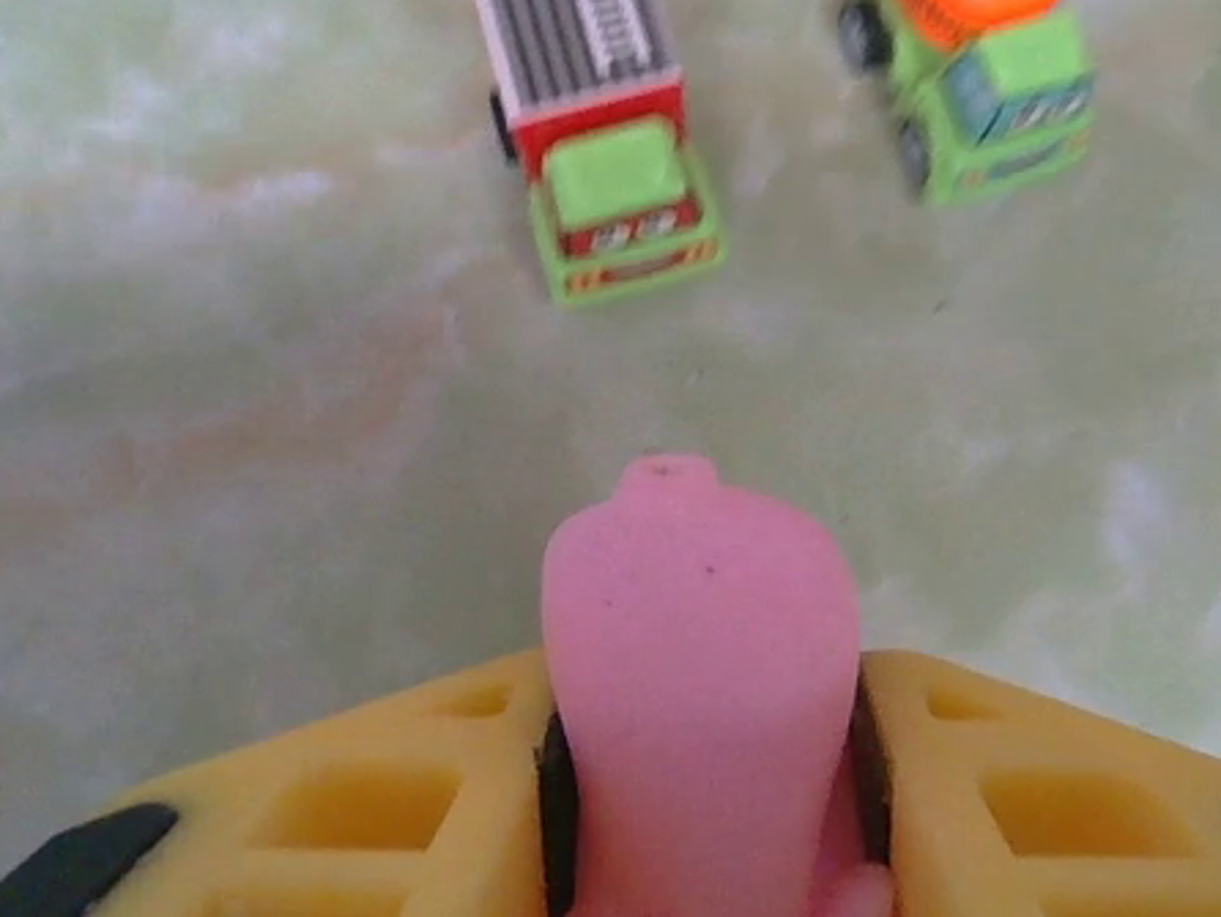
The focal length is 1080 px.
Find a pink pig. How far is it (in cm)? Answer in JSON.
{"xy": [696, 598], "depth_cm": 8.1}
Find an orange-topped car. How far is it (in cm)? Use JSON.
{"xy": [954, 9], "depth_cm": 16.3}
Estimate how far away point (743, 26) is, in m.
0.196
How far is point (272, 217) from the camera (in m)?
0.187
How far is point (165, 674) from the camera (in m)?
0.168
